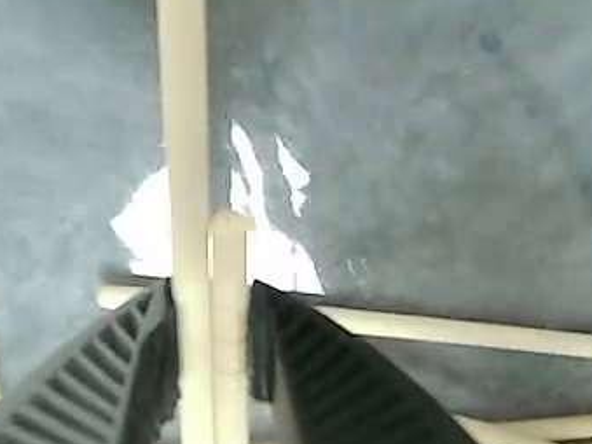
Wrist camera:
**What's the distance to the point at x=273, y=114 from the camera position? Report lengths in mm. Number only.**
171

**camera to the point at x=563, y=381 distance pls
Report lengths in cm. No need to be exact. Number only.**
21

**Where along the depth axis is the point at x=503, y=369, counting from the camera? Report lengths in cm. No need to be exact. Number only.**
21

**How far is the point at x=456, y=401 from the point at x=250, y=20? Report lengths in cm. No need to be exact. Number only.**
11

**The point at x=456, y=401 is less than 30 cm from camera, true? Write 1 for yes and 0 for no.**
1

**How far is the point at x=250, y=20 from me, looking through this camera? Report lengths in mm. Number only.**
160

